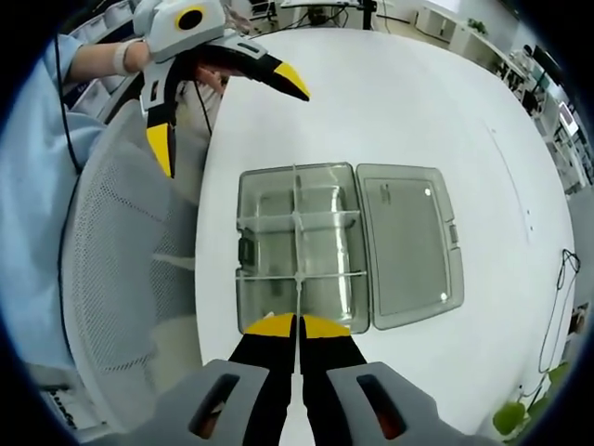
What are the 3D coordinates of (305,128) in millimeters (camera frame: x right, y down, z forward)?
(11, -142, 257)

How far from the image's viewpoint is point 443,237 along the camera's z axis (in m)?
0.175

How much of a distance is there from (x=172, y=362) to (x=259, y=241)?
0.208 m

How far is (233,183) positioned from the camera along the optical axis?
24.5 centimetres

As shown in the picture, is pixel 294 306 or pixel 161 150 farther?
pixel 294 306

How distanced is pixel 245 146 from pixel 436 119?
33.2 cm

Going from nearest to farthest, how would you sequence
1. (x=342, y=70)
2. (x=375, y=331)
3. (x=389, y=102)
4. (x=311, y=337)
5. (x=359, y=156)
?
(x=311, y=337) < (x=375, y=331) < (x=359, y=156) < (x=389, y=102) < (x=342, y=70)

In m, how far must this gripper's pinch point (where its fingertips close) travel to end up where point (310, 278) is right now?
0.079

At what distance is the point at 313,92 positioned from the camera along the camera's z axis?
281mm

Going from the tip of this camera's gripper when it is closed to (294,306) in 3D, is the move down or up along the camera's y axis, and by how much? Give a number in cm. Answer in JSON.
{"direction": "down", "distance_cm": 2.1}

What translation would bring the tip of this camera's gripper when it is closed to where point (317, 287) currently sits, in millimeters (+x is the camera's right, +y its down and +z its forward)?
(17, 1, 75)

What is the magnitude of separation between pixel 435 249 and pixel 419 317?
7.4 centimetres

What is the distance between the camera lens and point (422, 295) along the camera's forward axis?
163mm

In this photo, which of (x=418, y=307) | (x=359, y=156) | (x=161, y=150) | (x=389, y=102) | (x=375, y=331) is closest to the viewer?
(x=161, y=150)

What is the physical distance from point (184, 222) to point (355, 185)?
0.790ft

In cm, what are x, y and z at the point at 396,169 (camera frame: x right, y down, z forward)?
(11.0, -6.5, 19.3)

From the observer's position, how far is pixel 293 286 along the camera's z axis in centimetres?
20.3

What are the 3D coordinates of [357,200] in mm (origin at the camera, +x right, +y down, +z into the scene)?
(58, -27, 183)

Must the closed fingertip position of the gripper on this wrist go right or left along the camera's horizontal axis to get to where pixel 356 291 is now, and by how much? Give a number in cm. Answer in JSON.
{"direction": "right", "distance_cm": 5.6}

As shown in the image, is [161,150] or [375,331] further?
[375,331]

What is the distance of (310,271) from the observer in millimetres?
206

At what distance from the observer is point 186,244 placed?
263 millimetres

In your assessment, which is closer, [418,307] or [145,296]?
[418,307]

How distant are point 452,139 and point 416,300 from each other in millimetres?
274

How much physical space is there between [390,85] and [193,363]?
57.3 centimetres

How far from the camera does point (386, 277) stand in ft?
0.559

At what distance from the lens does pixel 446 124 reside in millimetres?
242
